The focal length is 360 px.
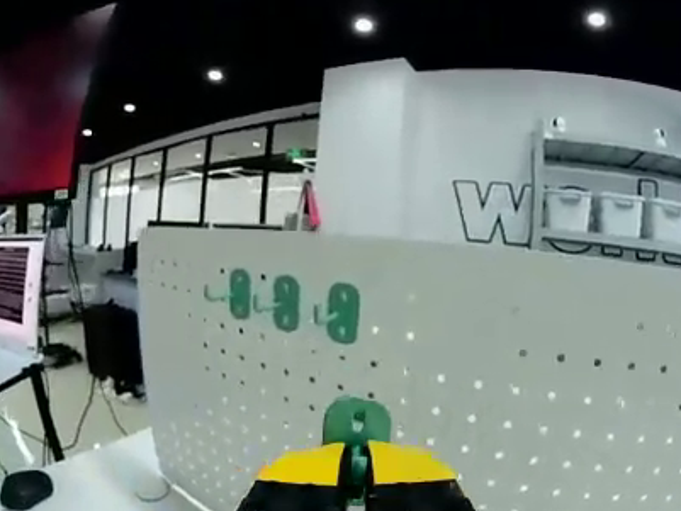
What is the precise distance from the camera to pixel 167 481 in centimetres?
41.3

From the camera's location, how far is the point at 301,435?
0.283 meters

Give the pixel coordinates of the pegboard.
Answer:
[554, 420]

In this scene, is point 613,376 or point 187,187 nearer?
point 613,376

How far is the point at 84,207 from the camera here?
4970mm

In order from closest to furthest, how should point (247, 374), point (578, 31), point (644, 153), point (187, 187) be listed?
point (247, 374), point (644, 153), point (578, 31), point (187, 187)

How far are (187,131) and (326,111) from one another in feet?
9.014

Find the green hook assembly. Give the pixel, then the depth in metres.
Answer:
[355, 423], 0.122 metres

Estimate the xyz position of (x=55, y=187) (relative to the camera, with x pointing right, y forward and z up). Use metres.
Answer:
(-0.455, 0.432, 0.116)

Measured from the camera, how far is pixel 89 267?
13.299 ft

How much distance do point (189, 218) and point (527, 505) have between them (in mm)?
4936

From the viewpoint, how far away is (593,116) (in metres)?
2.024

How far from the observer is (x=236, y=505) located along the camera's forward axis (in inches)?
13.16

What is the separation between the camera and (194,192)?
4519 millimetres

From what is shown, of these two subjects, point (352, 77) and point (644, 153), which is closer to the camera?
point (644, 153)

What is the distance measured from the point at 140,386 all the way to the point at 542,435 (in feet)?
8.495

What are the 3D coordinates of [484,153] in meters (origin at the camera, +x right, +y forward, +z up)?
(1.057, 2.436, 0.768)

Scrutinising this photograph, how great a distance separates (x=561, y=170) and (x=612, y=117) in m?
0.647

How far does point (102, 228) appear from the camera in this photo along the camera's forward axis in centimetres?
507.2
